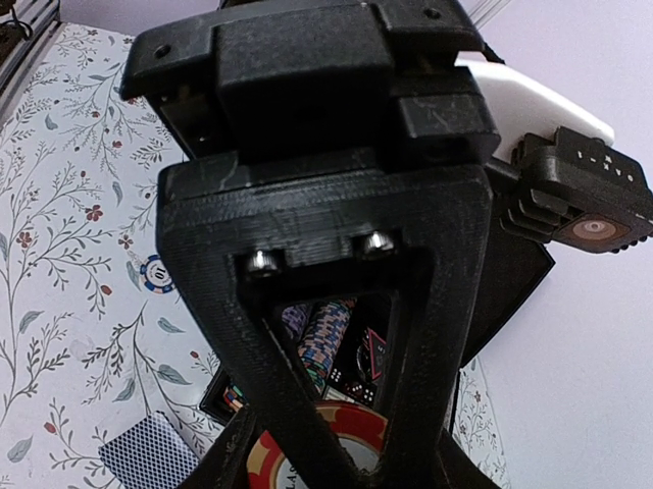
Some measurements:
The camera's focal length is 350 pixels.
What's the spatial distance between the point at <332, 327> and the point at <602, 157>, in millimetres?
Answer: 297
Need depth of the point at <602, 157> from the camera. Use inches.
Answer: 3.0
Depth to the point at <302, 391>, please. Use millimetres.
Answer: 63
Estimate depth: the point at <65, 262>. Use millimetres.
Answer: 253
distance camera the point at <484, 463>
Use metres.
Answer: 0.425
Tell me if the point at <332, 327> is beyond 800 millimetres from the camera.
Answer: No
